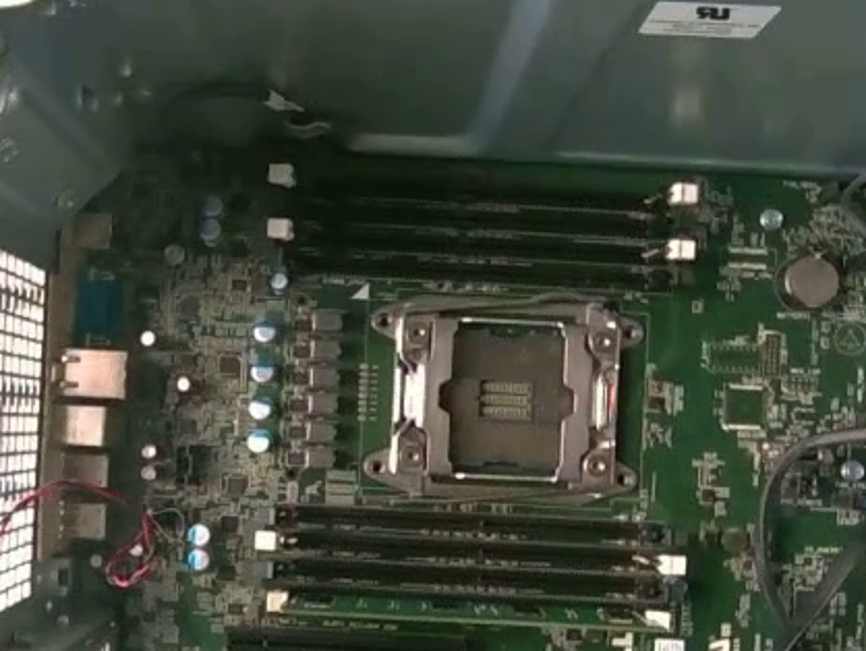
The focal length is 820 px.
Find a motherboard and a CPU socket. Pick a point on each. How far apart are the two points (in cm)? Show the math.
Motherboard: pixel (454, 432), depth: about 31.2 cm
CPU socket: pixel (504, 390), depth: about 31.3 cm
Gap in the image plane: about 2.5 cm
Depth gap = 31.3 - 31.2 = 0.1 cm
Straight-line distance = sqrt(gap in the image plane^2 + depth gap^2) = sqrt(2.5^2 + 0.1^2) = 2.5 cm
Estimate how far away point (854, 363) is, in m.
0.313
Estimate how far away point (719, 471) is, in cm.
31.3
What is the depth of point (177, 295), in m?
0.318
